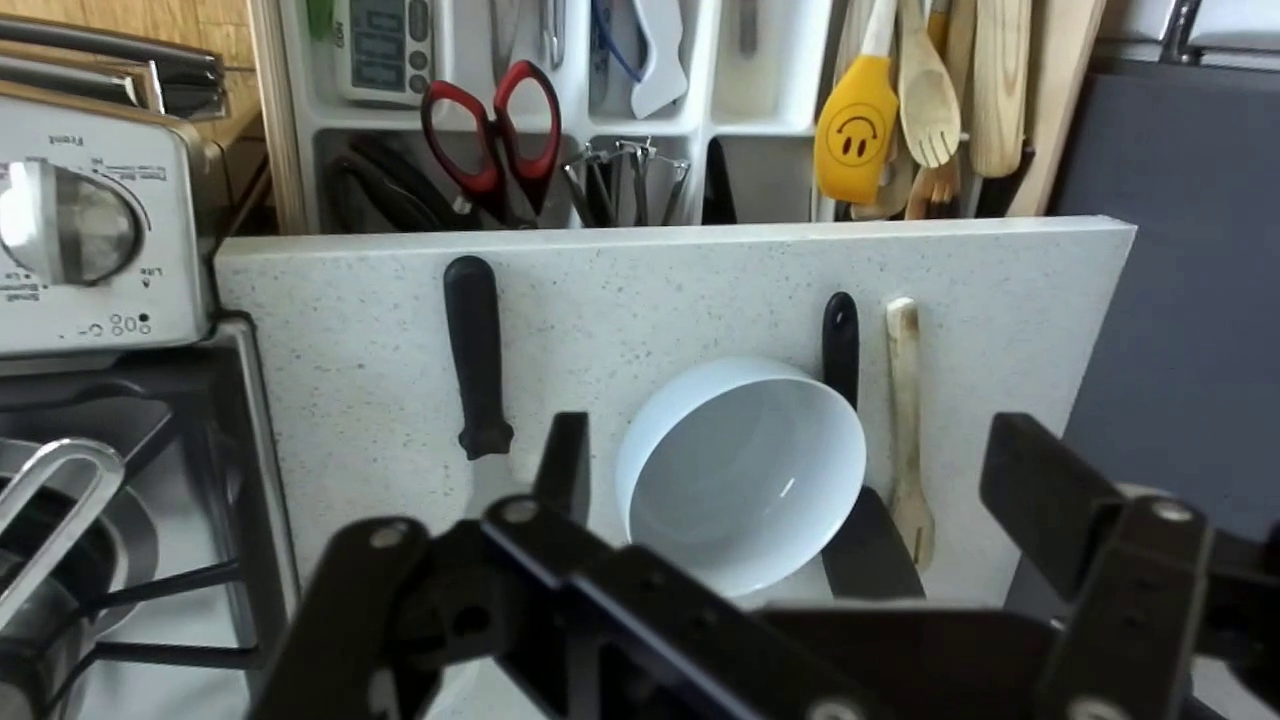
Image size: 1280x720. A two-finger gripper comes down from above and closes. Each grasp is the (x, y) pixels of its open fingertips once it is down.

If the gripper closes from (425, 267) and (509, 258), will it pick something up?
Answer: No

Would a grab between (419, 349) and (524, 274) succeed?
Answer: Yes

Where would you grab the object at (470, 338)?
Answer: [[438, 383], [515, 373]]

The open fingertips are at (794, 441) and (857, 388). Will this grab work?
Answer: Yes

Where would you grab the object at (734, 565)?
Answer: [[761, 441], [853, 375]]

